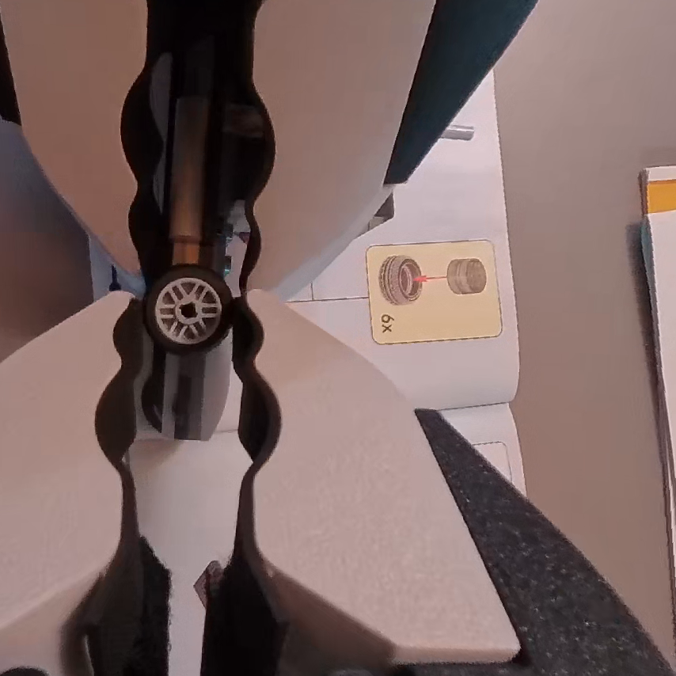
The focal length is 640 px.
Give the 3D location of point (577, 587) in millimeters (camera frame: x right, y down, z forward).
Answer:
(25, 28, 78)

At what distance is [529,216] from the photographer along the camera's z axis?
0.721ft

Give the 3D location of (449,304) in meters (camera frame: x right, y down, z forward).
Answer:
(0.031, -0.010, 0.210)

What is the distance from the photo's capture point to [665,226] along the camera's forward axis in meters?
0.231

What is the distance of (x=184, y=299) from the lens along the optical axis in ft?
0.450

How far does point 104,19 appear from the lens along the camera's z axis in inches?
3.89

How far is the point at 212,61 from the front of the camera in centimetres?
14.6

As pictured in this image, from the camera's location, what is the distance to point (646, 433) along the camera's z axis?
0.774 ft

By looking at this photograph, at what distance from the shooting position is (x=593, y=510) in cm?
22.9

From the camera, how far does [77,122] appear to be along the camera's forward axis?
4.44 inches

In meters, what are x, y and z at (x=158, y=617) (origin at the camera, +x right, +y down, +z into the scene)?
(-0.053, 0.081, 0.177)

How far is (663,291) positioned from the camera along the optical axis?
233 millimetres
